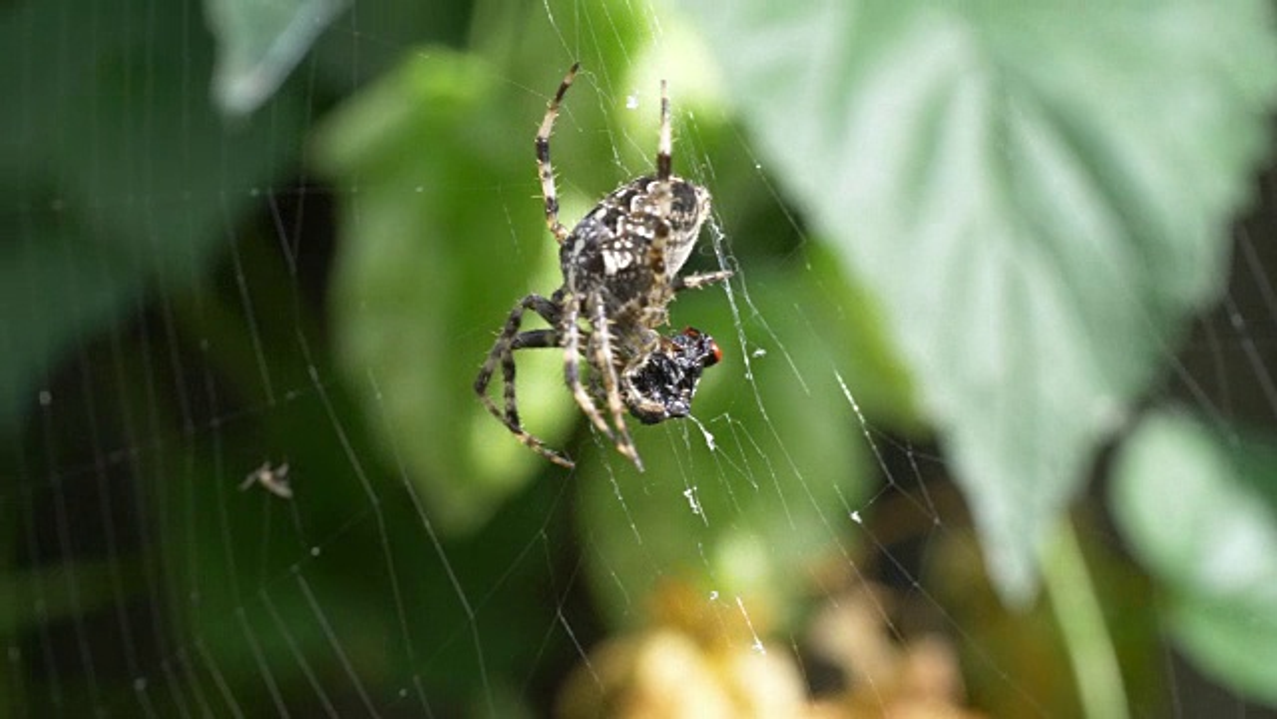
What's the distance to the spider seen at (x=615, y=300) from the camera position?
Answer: Approximately 16 cm.
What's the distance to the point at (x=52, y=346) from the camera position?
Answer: Approximately 18 cm.
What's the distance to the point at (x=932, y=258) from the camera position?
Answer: Approximately 12 cm.
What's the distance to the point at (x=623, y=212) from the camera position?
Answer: Approximately 15 cm.
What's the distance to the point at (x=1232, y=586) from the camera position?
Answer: Approximately 16 cm.
